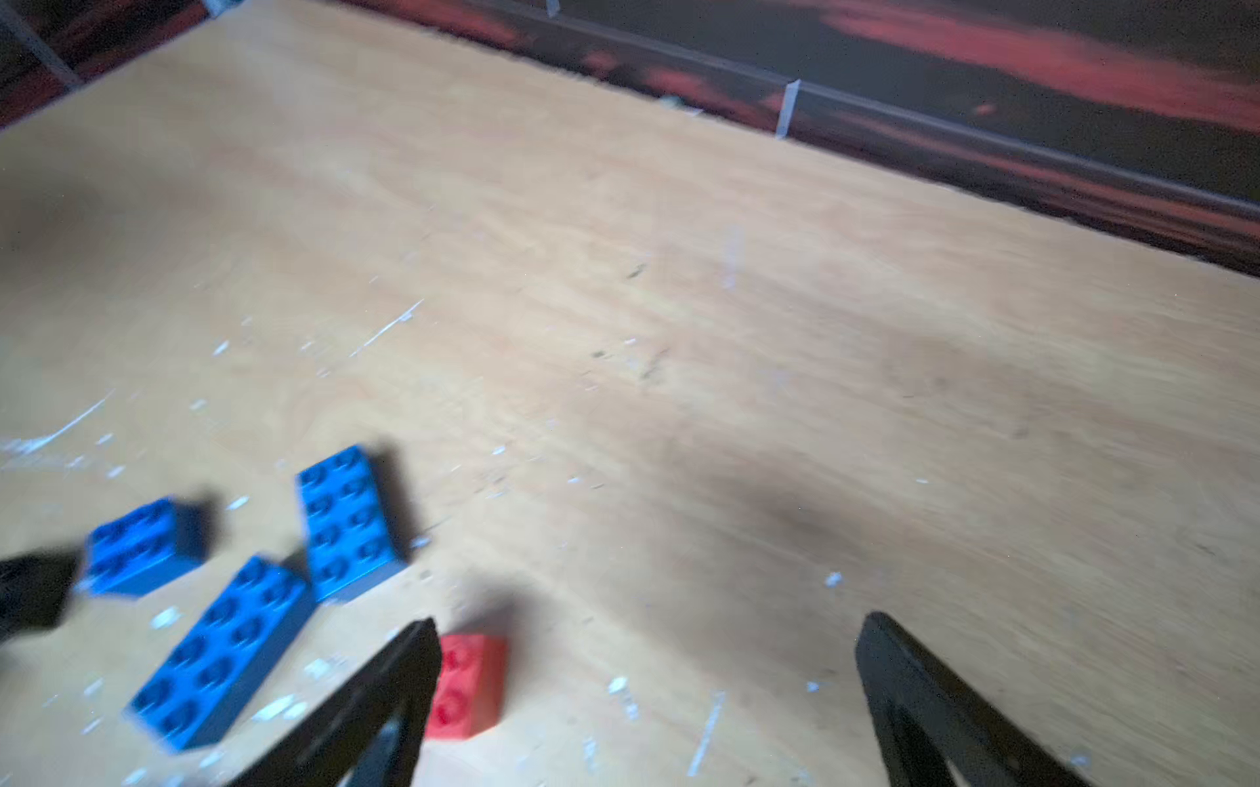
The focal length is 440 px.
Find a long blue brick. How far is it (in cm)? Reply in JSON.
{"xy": [347, 521], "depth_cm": 20.4}
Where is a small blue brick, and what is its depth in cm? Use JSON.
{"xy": [143, 544], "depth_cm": 20.3}
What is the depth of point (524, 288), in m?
0.302
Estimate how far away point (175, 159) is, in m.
0.369
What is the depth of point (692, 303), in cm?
29.4
